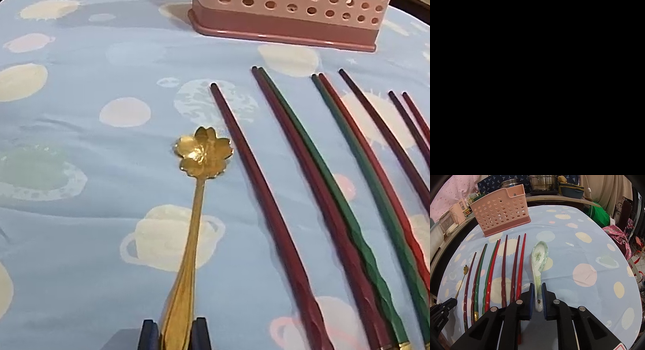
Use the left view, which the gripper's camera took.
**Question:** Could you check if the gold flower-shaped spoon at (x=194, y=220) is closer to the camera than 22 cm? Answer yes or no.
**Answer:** yes

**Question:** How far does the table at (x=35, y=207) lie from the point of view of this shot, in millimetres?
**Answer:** Estimated at 148 mm.

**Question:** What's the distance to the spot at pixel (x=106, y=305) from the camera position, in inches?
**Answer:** 4.9 in or so.

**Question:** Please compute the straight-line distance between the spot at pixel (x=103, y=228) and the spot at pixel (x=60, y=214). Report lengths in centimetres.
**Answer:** Approximately 2.2 cm.

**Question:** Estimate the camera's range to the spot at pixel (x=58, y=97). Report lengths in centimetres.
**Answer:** Close to 20.5 cm.

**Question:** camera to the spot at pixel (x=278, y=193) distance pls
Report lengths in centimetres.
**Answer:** 17.5 cm from the camera.

